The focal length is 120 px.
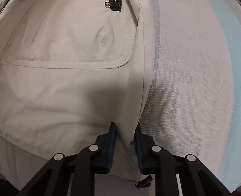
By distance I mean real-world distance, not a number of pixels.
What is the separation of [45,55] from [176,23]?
0.17 m

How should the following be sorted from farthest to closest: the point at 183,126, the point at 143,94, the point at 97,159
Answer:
1. the point at 183,126
2. the point at 143,94
3. the point at 97,159

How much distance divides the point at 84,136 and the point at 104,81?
0.171 ft

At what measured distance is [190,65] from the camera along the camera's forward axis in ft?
0.38

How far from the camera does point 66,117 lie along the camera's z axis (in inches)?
3.88

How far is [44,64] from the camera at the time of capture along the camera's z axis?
0.10 metres

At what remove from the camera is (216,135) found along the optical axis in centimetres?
11.0

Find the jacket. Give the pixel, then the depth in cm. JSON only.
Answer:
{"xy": [63, 88], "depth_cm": 9.8}

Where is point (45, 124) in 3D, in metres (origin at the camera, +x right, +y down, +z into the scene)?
(-0.077, 0.027, 0.098)

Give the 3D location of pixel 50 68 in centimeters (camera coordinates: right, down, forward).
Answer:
(-7.3, -3.0, 10.1)

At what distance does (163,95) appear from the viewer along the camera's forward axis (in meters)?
0.12

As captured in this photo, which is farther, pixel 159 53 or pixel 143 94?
pixel 159 53

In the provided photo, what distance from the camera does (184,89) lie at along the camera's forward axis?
0.379 ft

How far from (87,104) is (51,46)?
86 mm

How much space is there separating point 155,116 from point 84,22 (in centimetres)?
13.5

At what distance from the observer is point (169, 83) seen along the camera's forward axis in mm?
117

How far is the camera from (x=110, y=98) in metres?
0.10

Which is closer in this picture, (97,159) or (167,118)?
(97,159)
